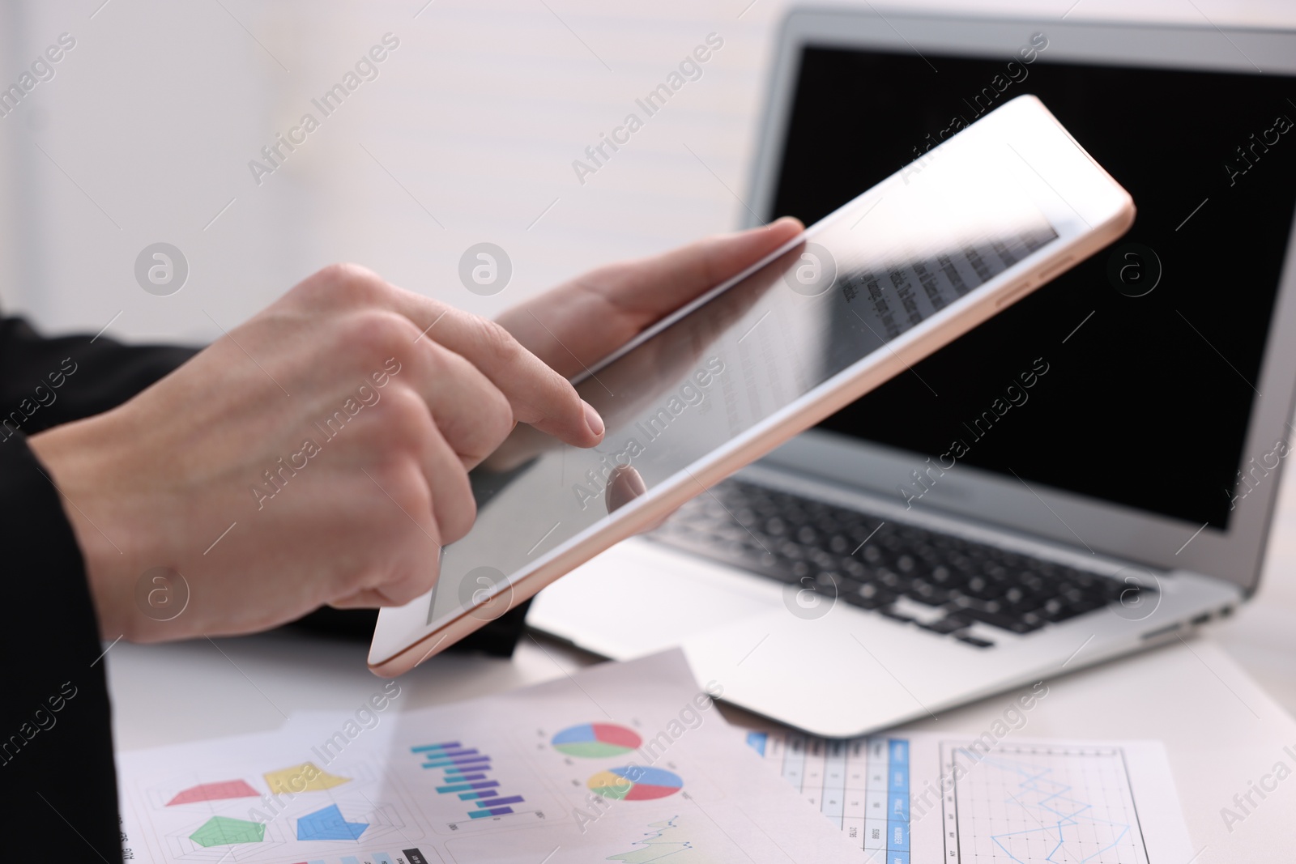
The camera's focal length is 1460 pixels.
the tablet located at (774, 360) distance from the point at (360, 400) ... 112 mm.
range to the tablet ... 379 mm.
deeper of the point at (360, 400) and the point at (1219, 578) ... The point at (1219, 578).
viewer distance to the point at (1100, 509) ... 549 mm.
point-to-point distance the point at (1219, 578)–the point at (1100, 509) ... 49 mm.
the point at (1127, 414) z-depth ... 549 mm.
